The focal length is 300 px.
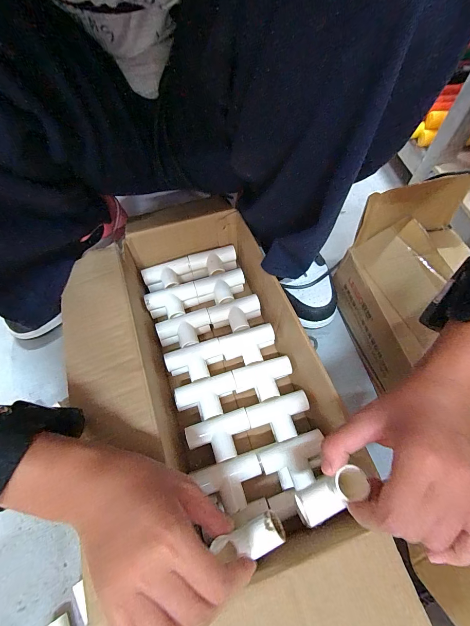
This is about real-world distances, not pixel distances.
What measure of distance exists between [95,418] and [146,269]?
221mm

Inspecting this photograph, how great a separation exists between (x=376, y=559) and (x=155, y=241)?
0.41 meters

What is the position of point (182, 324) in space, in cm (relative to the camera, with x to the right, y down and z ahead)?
(-7.0, 1.5, 39.1)

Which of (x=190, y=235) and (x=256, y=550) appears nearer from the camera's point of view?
(x=256, y=550)

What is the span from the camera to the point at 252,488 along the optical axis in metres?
0.34

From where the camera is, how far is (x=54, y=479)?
194 millimetres

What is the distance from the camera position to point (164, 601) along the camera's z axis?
0.17 meters

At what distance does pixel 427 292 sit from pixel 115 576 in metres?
0.37

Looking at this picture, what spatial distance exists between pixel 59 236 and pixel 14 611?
40.1cm

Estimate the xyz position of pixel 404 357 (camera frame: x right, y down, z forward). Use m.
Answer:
(0.186, 0.049, 0.324)

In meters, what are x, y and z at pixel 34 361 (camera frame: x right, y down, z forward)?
(-0.292, 0.070, 0.432)

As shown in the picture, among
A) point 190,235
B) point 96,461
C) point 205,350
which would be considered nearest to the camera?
point 96,461

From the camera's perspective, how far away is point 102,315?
1.096 ft

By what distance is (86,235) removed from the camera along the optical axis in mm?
416

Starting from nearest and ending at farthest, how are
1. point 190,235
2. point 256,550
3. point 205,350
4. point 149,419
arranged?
point 256,550
point 149,419
point 205,350
point 190,235

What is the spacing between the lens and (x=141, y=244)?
408 mm

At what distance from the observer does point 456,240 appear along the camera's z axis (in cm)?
39.7

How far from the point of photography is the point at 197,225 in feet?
1.37

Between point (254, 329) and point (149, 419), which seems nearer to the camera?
point (149, 419)

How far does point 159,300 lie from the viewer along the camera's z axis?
1.340 ft

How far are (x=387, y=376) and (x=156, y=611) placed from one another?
312mm

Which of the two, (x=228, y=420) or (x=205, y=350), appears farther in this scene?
(x=205, y=350)

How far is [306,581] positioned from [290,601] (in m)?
0.02
